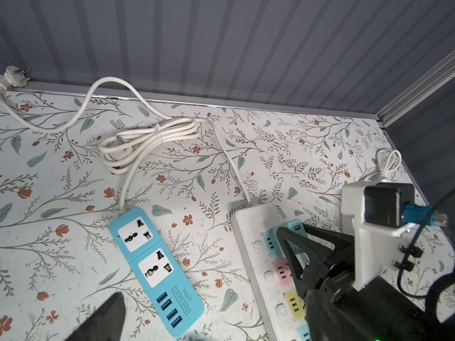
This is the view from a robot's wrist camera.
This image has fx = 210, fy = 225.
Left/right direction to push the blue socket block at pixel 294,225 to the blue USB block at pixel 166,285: left.
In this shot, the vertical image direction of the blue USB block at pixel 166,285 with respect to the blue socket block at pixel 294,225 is down.
